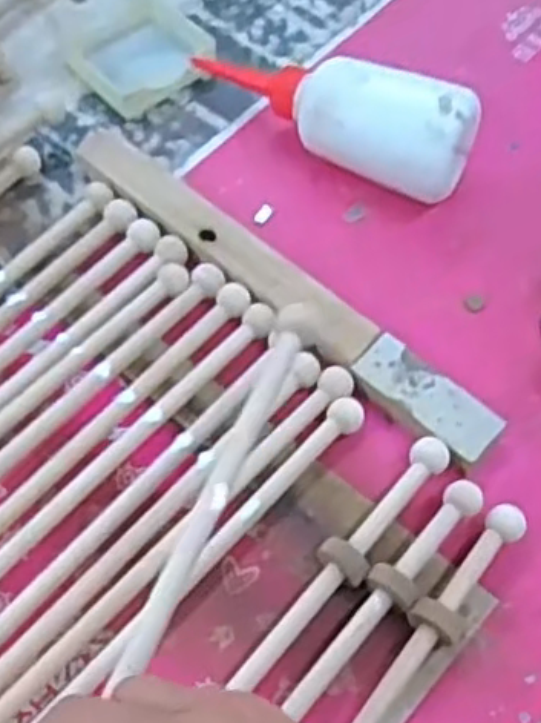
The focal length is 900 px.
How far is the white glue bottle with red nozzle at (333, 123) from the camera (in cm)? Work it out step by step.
Edges: (192, 66), (472, 148)
Actual size ≈ 17.2 cm
Size in pixels = sqrt((472 - 192)^2 + (148 - 66)^2) = 292 px
Depth = focal length * actual size / size in pixels = 900 * 17.2 / 292 = 53.0 cm
